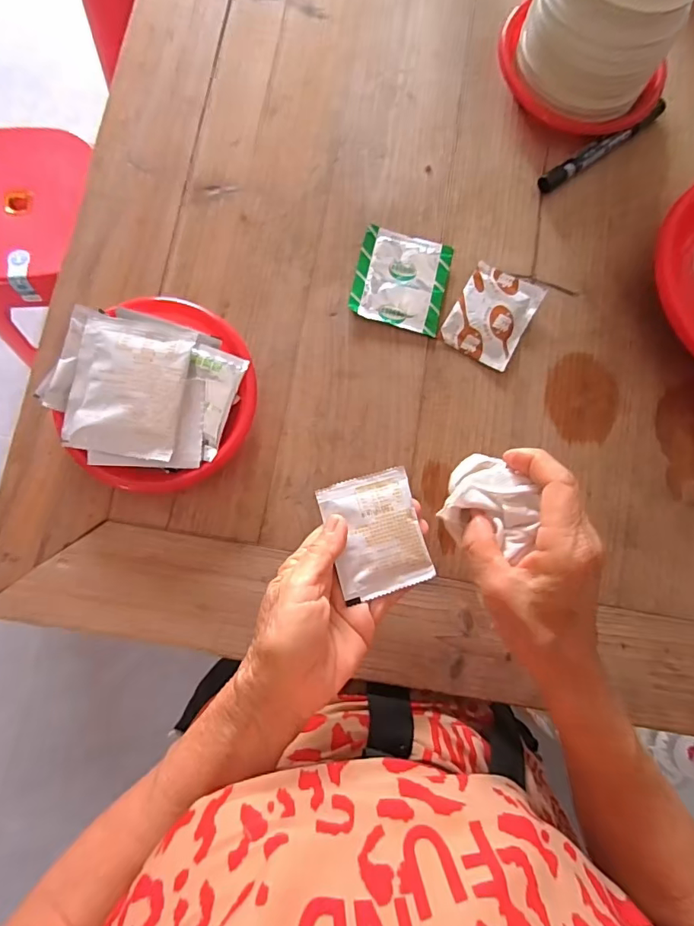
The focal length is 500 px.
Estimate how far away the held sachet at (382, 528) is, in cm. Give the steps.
Endpoints: (357, 478), (392, 594)
Physical size ≈ 8.1 cm
Apparent size = √((392 - 357)² + (594 - 478)²) = 121 px
Distance = focal length · physical size / apparent size = 500 · 8.1 / 121 = 33.5 cm
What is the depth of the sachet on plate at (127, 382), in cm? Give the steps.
Endpoints: (146, 323), (117, 461)
Physical size ≈ 10.0 cm
Apparent size = √((146 - 117)² + (461 - 323)²) = 141 px
Distance = focal length · physical size / apparent size = 500 · 10.0 / 141 = 35.5 cm
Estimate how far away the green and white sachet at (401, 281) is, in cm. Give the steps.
Endpoints: (355, 268), (445, 293)
Physical size ≈ 7.7 cm
Apparent size = √((445 - 355)² + (293 - 268)²) = 93 px
Distance = focal length · physical size / apparent size = 500 · 7.7 / 93 = 41.4 cm
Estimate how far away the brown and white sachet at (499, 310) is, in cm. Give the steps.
Endpoints: (513, 275), (468, 357)
Physical size ≈ 7.6 cm
Apparent size = √((513 - 468)² + (357 - 275)²) = 94 px
Distance = focal length · physical size / apparent size = 500 · 7.6 / 94 = 40.4 cm
